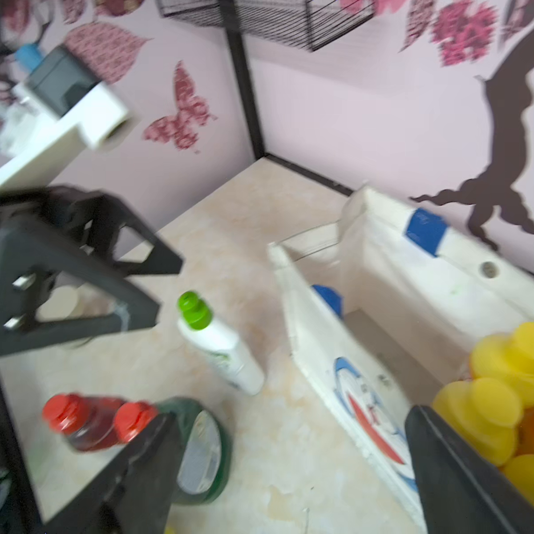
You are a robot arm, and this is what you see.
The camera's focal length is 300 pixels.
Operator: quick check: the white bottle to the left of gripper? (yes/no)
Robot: Yes.
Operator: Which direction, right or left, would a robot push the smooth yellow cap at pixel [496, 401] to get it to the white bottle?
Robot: Left.
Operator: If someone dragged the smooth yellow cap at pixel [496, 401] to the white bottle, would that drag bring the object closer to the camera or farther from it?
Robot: Farther.
